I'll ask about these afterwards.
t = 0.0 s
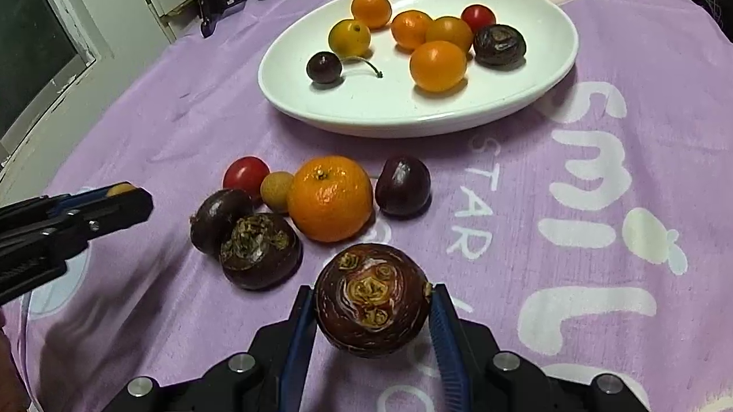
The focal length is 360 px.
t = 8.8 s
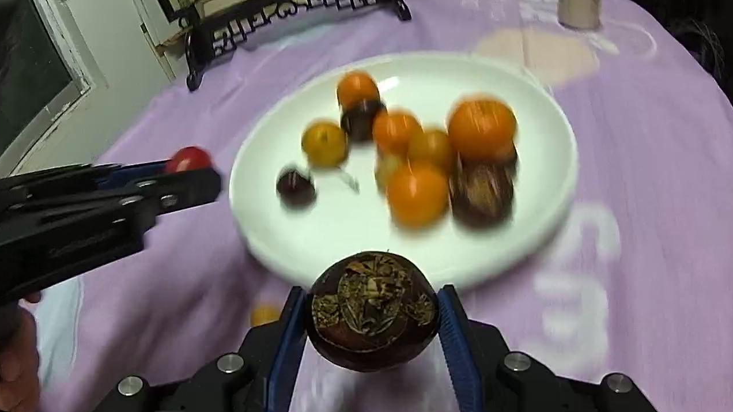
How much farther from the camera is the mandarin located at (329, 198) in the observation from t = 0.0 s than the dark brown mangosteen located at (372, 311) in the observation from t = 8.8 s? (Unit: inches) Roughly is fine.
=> 3
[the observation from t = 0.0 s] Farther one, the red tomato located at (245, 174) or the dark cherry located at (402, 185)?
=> red tomato
